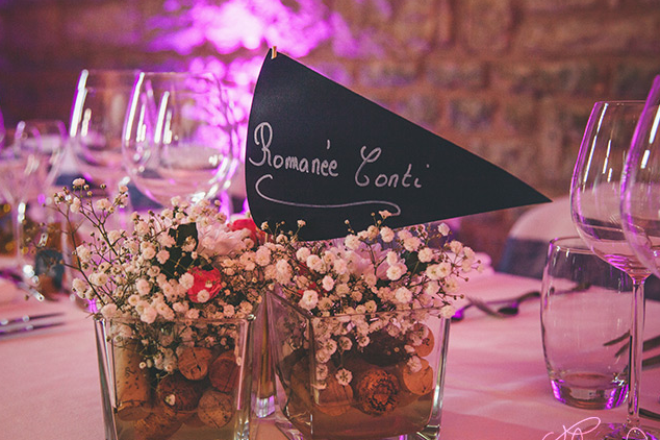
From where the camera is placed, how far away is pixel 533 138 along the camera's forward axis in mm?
2652

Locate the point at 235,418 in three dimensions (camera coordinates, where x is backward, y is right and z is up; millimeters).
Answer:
(-678, -83, -175)

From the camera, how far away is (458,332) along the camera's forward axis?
44.9 inches

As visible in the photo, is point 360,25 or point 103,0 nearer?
point 360,25

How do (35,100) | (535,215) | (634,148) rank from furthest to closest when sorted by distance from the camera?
(35,100), (535,215), (634,148)

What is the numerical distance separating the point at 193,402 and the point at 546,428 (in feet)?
1.18

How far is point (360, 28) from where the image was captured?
3.10 m

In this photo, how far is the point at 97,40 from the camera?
422 cm

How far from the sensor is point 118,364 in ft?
2.24

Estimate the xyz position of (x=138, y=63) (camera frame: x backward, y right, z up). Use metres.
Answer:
(-4.04, -1.00, 0.82)

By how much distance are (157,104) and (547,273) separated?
2.18 feet

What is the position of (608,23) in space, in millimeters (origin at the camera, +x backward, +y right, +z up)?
(-2427, 860, 606)

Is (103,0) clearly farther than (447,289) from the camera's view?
Yes

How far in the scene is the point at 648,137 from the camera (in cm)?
59

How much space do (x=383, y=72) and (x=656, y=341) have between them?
2167mm

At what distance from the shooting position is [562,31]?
2526mm

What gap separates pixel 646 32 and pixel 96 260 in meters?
2.00

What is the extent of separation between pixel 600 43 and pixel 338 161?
192 centimetres

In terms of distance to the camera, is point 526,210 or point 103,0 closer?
point 526,210

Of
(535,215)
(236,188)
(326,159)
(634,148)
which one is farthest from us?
(236,188)

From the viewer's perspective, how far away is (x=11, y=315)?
4.04 feet

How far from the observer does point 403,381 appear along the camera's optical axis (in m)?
0.69

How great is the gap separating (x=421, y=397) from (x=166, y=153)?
2.18 ft
